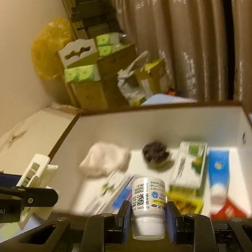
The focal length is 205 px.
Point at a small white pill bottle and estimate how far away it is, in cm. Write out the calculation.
Pixel: (148, 203)
Edge pixels: (132, 208), (165, 208)
Span in pixels = 165 − 132 = 33 px
Physical span ≈ 2.1 cm
Distance from the camera = focal length × physical span ÷ span in pixels = 205 × 2.1 ÷ 33 = 13.0 cm
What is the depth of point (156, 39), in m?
1.381
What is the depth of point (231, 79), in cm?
143.6
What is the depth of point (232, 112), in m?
0.363
